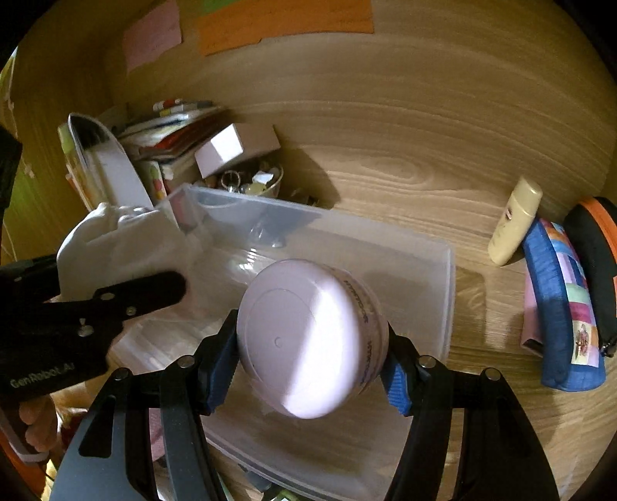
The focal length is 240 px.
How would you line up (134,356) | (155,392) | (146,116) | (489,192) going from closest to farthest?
(155,392)
(134,356)
(489,192)
(146,116)

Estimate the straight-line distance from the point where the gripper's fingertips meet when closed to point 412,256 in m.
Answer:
0.089

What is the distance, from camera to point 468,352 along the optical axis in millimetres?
152

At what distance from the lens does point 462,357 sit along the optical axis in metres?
0.151

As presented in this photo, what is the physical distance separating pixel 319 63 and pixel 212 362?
259 mm

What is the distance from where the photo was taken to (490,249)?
0.213 m

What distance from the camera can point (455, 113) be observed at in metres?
0.164

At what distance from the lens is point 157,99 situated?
0.260 m

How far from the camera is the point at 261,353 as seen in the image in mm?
83

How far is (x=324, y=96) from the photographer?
8.18 inches

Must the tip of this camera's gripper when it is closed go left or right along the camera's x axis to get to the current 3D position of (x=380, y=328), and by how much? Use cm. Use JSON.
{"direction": "right", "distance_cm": 2.6}

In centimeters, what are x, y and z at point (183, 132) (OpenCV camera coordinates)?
(-12.9, -13.3, 20.6)

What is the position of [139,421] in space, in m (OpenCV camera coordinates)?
(-0.054, 0.054, 0.049)

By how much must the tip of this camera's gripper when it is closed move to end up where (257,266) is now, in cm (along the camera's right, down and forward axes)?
(-5.0, -2.7, 11.0)

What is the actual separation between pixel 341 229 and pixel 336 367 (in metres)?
0.121

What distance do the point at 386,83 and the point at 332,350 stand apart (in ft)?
0.762

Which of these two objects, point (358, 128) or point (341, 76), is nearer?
point (341, 76)

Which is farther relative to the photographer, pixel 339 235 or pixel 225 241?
pixel 225 241

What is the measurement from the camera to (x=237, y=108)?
0.248 meters

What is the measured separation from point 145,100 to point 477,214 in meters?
0.513

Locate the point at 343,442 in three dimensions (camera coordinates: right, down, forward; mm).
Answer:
(26, 126, 124)

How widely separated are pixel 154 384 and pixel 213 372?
2.4 centimetres

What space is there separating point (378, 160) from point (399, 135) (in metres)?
0.039

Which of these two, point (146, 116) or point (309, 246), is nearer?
point (309, 246)

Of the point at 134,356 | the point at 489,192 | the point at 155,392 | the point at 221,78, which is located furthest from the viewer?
the point at 221,78

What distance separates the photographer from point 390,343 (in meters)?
0.088

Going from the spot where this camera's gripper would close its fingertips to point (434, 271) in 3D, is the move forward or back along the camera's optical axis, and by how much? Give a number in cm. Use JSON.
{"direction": "forward", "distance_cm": 3.1}
